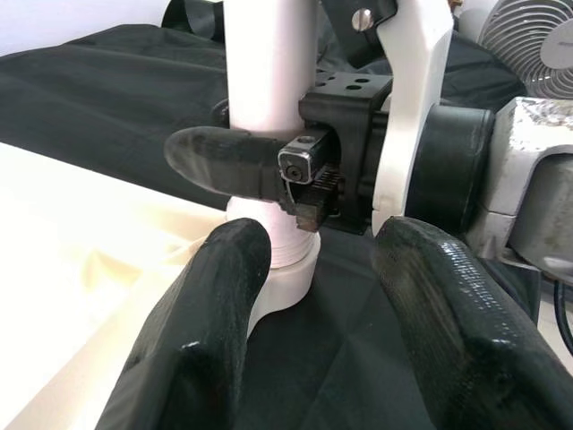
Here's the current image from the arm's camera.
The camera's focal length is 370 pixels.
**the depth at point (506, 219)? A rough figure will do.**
approximately 105 millimetres

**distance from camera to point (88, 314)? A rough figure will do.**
approximately 210 millimetres

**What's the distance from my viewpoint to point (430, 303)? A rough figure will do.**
approximately 67 millimetres

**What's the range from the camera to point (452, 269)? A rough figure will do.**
approximately 67 millimetres

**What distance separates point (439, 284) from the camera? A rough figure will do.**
approximately 66 millimetres

